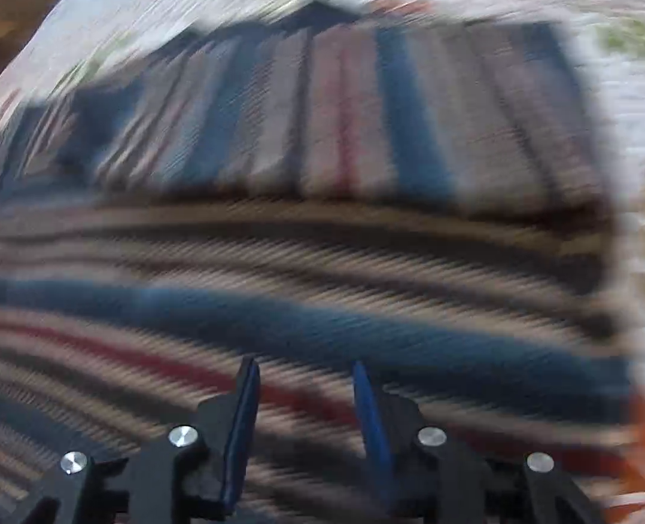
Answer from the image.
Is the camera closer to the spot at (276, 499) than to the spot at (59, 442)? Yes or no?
yes

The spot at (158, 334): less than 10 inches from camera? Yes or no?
yes

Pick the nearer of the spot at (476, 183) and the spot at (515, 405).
spot at (515, 405)

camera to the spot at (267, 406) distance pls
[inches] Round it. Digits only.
6

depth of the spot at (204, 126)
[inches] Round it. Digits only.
9

